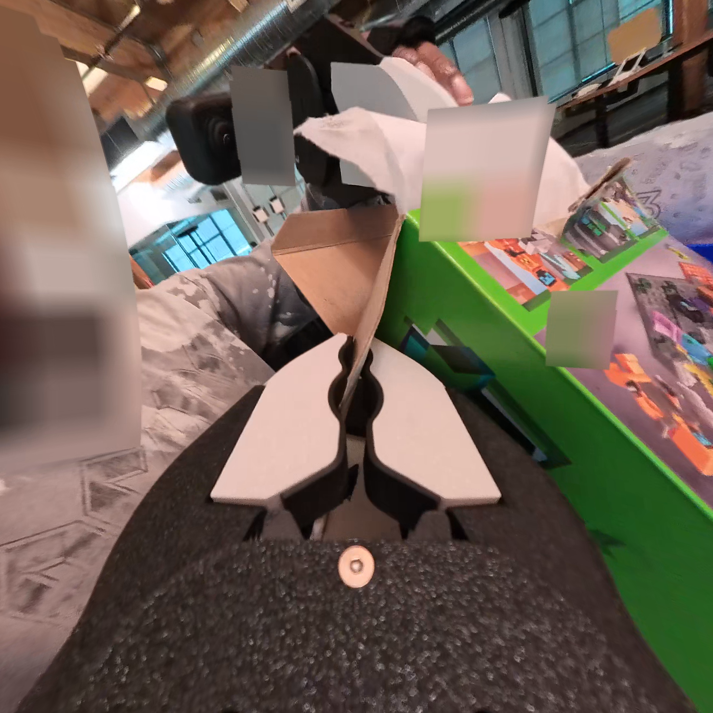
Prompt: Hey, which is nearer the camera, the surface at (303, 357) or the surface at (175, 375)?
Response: The surface at (303, 357)

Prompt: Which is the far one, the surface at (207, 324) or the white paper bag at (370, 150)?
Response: The surface at (207, 324)

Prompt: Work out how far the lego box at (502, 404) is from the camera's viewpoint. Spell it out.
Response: One hundred ten millimetres

